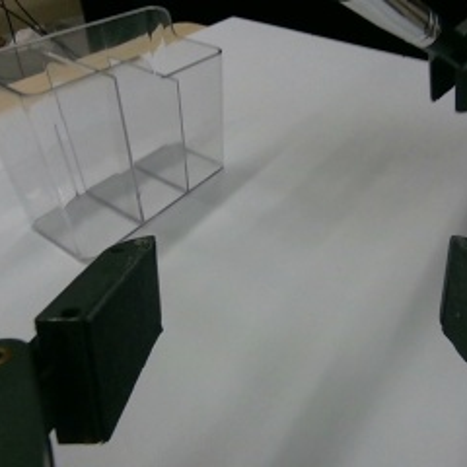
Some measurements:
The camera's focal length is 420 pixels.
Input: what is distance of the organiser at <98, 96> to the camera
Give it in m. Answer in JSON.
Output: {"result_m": 0.198}
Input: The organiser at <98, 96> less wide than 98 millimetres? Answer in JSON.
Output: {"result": false}
